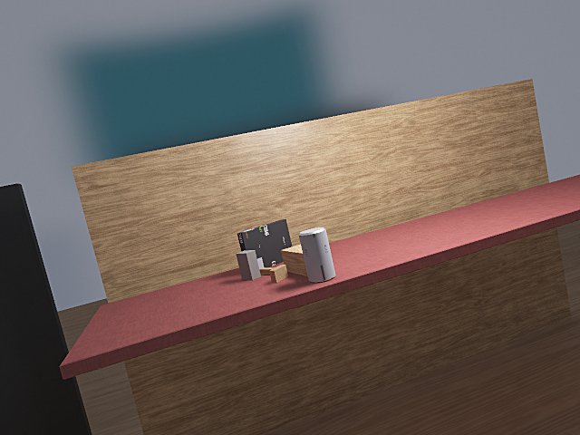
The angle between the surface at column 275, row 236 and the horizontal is 90 degrees.
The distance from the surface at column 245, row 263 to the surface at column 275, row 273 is 13.2 cm.
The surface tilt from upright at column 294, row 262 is 0 degrees.
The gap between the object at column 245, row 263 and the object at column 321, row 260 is 20.7 cm.
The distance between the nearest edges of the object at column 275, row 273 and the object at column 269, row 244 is 15.8 cm.
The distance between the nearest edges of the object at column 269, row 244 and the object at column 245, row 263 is 2.8 cm.
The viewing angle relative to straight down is 85 degrees.
